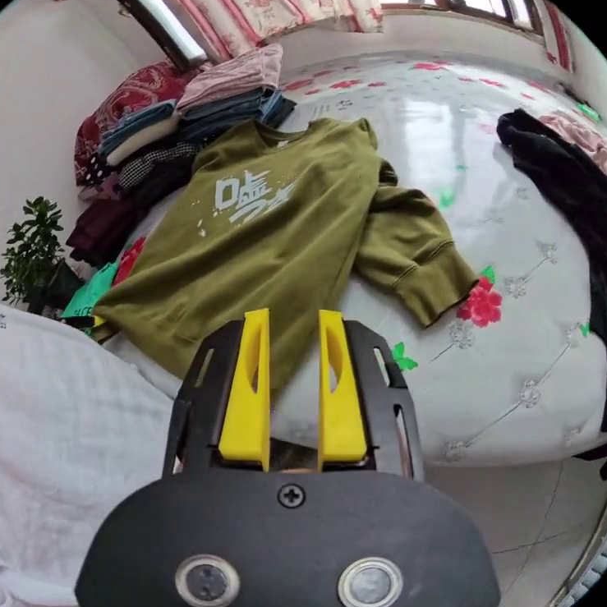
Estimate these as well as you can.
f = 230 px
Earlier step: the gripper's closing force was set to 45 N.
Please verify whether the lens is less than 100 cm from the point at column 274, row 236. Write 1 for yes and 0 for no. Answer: 1
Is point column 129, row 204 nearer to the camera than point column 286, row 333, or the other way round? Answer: point column 286, row 333
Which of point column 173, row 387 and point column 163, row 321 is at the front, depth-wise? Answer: point column 173, row 387
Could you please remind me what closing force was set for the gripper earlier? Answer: The gripper's closing force was set to 45 N.
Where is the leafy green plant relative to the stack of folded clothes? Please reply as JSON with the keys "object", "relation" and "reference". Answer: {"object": "leafy green plant", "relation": "to the left of", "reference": "stack of folded clothes"}
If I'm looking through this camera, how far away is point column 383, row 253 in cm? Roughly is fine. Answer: 41 cm
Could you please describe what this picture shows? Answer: A wrist or hand-held camera view shows a black gripper with yellow jaws in front of clothes on a bed, with folded clothes stacked behind and a leafy plant to the left.
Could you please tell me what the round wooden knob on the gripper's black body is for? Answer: There is no wooden knob on the gripper's black body; the round parts visible there are metallic.
